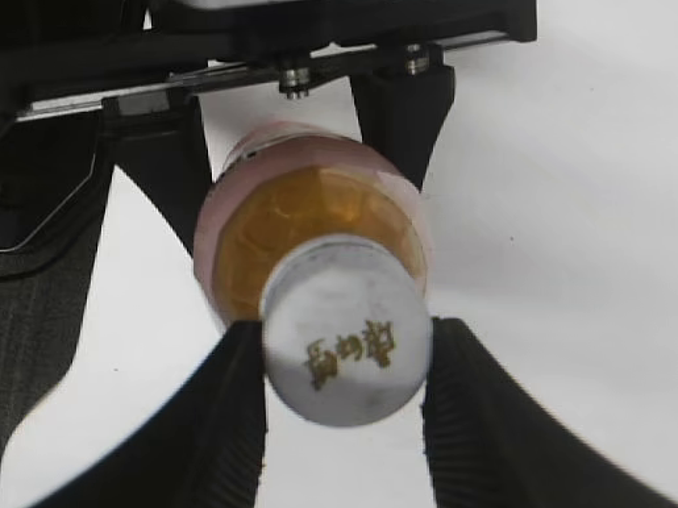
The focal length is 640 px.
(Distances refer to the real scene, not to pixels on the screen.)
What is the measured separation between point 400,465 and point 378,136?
22.1cm

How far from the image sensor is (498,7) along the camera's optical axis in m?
0.188

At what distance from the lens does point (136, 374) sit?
1.087 feet

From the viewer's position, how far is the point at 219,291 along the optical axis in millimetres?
147

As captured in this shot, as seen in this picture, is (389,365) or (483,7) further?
(483,7)

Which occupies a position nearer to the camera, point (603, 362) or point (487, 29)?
point (487, 29)

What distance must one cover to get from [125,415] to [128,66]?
0.219m

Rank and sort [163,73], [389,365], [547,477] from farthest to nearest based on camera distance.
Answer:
[163,73], [389,365], [547,477]

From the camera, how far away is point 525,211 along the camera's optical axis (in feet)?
1.116

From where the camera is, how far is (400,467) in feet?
1.168

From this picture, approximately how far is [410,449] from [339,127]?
0.177 meters

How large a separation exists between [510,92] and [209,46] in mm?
210

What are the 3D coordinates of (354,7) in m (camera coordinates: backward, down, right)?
(-0.160, -0.062, 0.004)

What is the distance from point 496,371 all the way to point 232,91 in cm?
24.7

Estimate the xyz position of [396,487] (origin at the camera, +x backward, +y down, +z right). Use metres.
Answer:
(-0.358, 0.127, 0.032)

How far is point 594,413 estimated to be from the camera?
1.195ft

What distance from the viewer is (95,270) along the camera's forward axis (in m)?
0.320

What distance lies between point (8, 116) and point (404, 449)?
261 millimetres

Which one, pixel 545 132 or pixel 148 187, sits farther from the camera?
pixel 545 132

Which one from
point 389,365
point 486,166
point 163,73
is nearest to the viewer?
point 389,365

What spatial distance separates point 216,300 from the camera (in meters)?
0.149

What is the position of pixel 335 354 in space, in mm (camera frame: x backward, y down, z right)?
(-106, 16, -1)

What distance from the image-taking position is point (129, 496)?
69mm
